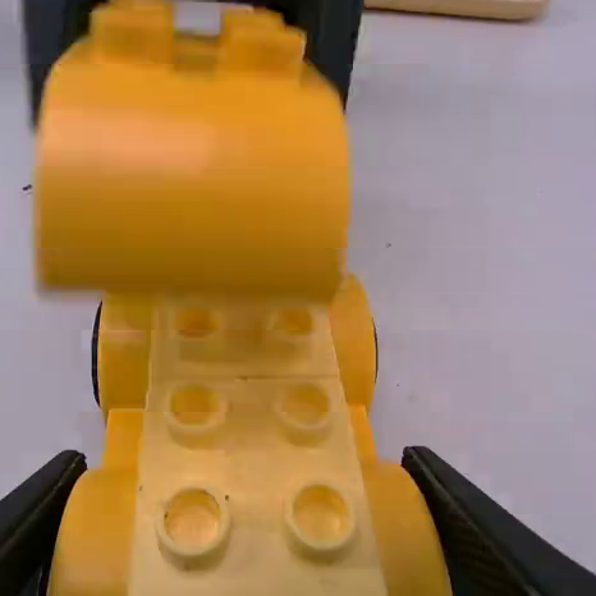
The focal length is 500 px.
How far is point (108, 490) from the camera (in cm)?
7.4
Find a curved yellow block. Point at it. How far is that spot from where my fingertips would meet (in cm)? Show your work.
Where the fingertips would meet: at (250, 478), depth ≈ 9.5 cm
Curved yellow block: at (192, 170), depth ≈ 5.5 cm
Ahead = object depth − fingertip depth = 5.5 − 9.5 = -4.0 cm
Right of the fingertips ≈ -0.7 cm
Down from the fingertips ≈ -4.8 cm
Distance = √(ahead² + right² + down²) = √((-4.0)² + (-0.7)² + (-4.8)²) = 6.3 cm
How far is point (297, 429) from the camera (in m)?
0.073
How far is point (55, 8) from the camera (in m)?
0.066
